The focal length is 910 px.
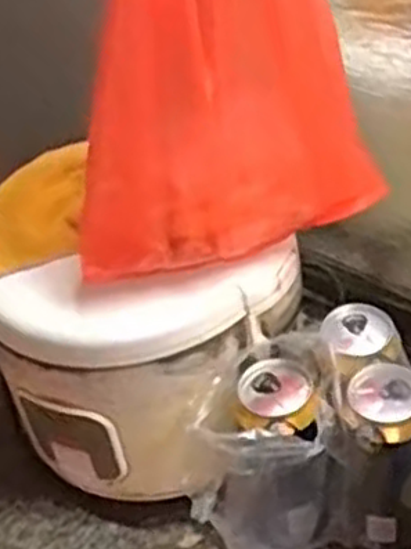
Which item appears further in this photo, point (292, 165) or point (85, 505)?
point (85, 505)

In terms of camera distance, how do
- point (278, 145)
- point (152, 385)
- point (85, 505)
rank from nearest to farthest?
1. point (278, 145)
2. point (152, 385)
3. point (85, 505)

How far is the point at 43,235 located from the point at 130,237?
12.8cm

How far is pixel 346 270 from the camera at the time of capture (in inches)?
36.93

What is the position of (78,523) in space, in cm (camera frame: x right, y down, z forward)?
(-11.1, 21.8, 80.2)

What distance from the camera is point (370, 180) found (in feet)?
2.116

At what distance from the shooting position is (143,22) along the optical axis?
0.511 metres

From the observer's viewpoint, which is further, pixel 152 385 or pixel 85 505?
pixel 85 505

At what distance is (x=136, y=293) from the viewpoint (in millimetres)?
650

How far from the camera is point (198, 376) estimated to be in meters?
0.680

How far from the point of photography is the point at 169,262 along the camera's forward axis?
24.22 inches

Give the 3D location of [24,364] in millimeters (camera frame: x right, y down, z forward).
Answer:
(-137, 68, 697)

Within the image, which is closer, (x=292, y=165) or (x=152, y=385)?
(x=292, y=165)

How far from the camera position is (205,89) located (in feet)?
1.786

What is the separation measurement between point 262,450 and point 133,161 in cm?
22.7

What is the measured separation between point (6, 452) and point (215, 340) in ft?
0.924

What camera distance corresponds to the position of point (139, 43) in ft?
1.700

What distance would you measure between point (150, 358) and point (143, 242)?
102 millimetres

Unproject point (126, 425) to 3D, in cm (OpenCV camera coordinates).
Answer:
(-6.1, 11.7, 71.0)

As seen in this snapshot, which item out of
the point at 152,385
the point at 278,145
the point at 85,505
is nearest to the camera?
the point at 278,145

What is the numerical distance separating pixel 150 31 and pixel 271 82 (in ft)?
0.280

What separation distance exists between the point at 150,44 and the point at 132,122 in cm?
5.1

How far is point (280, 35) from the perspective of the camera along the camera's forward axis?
54.0 centimetres
